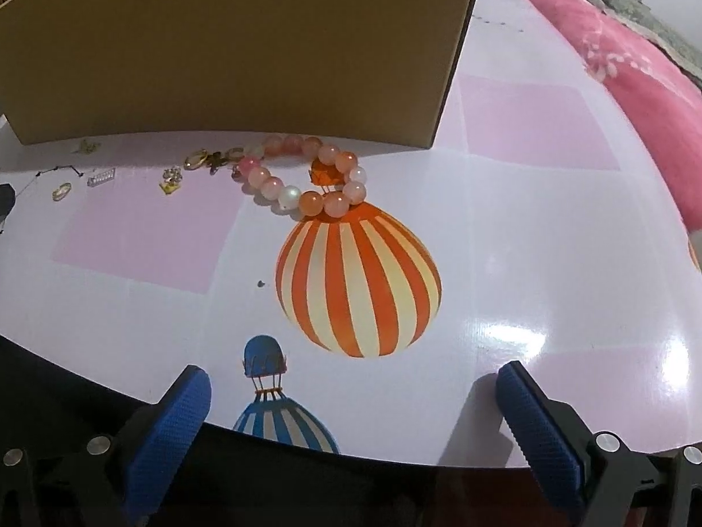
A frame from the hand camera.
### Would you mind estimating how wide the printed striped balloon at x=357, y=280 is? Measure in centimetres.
6.2cm

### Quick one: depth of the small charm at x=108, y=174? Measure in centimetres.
14.8cm

